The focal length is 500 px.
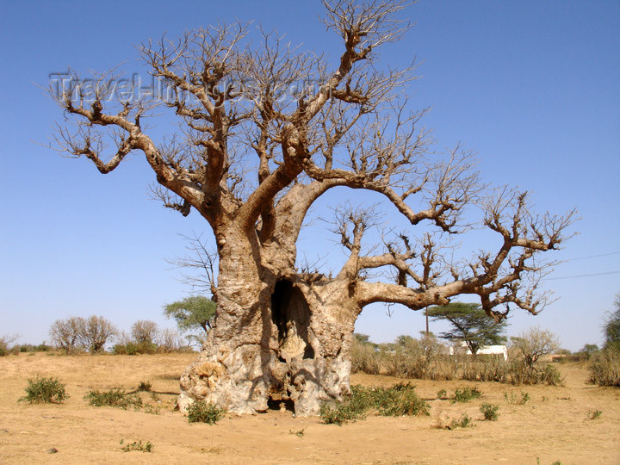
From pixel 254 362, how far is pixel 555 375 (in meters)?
8.18

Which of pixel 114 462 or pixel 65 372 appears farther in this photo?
pixel 65 372

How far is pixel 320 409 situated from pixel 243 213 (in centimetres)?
355

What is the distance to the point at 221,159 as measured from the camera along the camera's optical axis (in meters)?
8.51

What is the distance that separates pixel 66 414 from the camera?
715cm

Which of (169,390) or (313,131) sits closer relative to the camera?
(313,131)

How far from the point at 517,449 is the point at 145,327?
19.1m

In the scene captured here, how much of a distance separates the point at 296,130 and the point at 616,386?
1019 centimetres

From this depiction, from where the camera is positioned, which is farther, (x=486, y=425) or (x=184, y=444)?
(x=486, y=425)

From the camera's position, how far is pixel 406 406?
8516 mm

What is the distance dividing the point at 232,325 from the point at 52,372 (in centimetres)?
843

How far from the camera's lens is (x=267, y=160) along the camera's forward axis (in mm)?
9398

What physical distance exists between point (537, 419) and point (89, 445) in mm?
6608

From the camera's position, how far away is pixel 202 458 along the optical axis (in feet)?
17.1

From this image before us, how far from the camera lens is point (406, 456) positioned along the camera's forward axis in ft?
18.0

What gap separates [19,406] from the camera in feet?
25.3

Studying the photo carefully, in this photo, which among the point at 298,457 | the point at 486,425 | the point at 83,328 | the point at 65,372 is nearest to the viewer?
the point at 298,457

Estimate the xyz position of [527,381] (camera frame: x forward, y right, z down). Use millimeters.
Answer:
(12703, 5492, 3752)

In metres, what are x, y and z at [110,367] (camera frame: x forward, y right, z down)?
(15.15, -6.00, 4.06)

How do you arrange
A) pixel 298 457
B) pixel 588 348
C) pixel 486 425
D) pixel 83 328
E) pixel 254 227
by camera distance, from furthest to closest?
pixel 588 348 → pixel 83 328 → pixel 254 227 → pixel 486 425 → pixel 298 457

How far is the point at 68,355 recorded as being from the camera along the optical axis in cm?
1805

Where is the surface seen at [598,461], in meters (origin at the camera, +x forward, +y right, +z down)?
(4.97, 2.85, 2.26)

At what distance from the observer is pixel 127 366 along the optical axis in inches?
612
